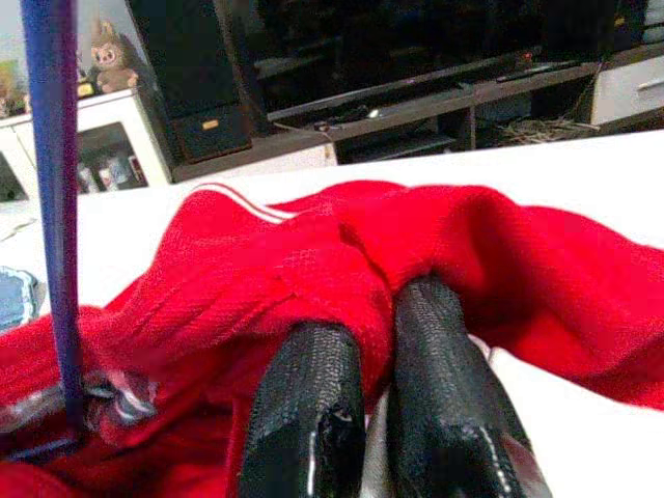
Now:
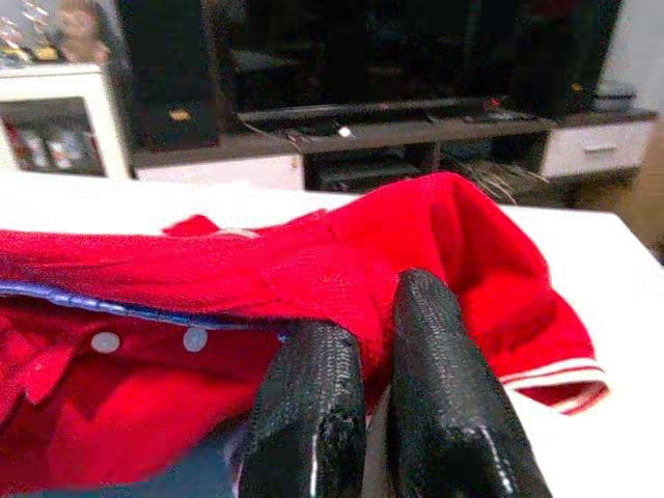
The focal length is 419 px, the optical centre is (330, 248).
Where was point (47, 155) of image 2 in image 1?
[97, 182]
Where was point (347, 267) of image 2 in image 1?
moved
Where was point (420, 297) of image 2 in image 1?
on the gripper
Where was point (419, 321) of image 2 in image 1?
on the gripper
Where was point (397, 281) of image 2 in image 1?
on the gripper
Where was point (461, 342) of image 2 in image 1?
on the gripper
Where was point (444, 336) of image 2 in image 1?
on the gripper
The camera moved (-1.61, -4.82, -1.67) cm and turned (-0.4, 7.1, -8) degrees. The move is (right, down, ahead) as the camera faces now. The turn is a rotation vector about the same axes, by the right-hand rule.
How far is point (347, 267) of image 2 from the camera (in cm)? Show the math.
Same point in image 1: it moved, so can't triangulate
Estimated depth ≈ 8.6 cm
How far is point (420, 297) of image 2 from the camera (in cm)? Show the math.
Same point in image 1: it moves with the camera, so can't triangulate
Estimated depth ≈ 7.6 cm
